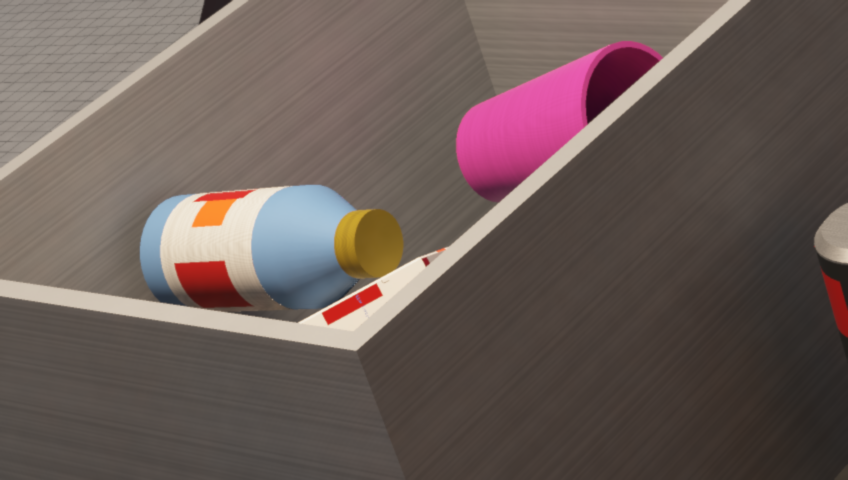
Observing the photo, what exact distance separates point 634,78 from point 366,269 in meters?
0.221

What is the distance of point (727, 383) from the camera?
104.9cm

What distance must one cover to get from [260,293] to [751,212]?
8.88 inches

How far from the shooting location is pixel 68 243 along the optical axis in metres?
1.157

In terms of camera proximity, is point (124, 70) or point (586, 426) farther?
point (124, 70)

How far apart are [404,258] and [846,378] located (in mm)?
292

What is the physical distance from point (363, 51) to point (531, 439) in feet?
1.247

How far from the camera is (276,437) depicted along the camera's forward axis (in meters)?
0.945

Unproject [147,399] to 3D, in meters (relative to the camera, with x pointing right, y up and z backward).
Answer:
(-0.108, -0.062, -0.989)

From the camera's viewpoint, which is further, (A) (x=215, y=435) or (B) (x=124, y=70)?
(B) (x=124, y=70)

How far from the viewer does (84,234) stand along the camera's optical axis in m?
1.163

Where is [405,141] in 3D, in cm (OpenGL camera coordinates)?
(-1.0, 5.1, -131.8)

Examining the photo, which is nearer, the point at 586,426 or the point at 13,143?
the point at 586,426

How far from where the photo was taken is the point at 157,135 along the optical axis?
1191 mm

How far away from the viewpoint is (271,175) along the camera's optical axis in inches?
49.14

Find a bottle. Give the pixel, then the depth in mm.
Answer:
(265, 249), 1113 mm

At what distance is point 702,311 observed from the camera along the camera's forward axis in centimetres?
103.2

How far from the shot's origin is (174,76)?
3.924ft
